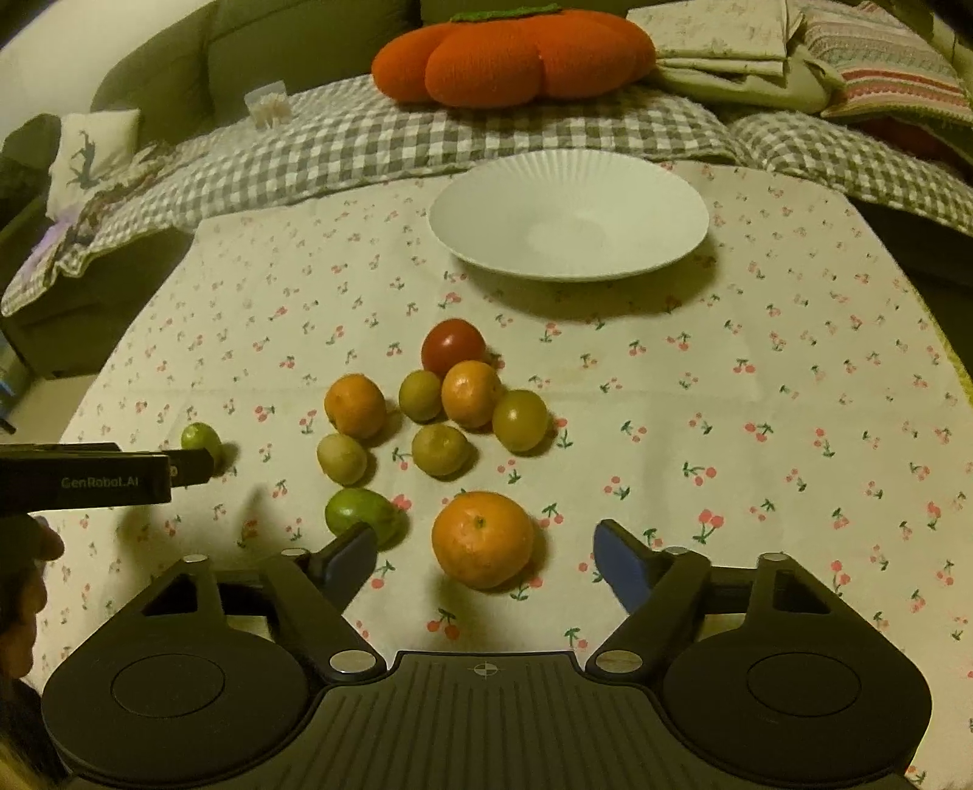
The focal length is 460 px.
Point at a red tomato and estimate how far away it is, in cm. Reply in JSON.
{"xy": [453, 344], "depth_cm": 24.8}
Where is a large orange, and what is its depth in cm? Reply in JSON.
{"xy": [483, 538], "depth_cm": 17.5}
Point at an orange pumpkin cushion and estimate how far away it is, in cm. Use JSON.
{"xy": [514, 58], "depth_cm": 35.7}
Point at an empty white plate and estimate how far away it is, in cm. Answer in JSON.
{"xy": [568, 221], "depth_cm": 35.2}
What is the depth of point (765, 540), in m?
0.180
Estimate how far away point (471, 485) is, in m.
0.224
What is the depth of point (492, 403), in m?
0.230
